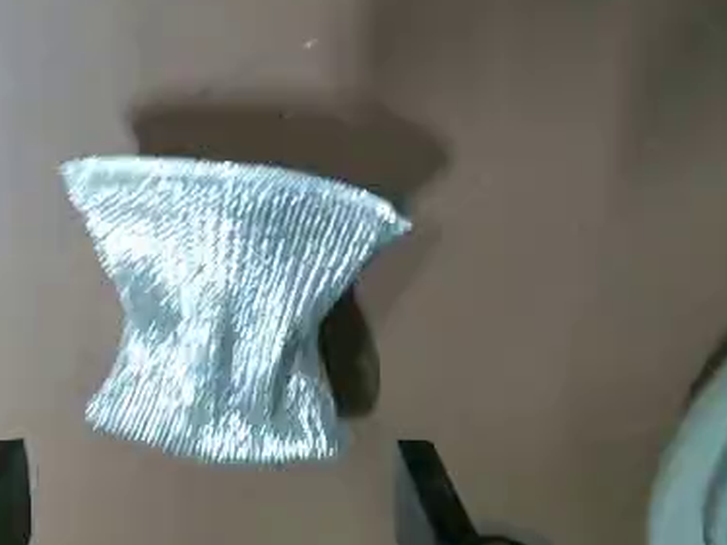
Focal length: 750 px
The along-axis distance from the fingertips to the silver sponge works out to 58mm.
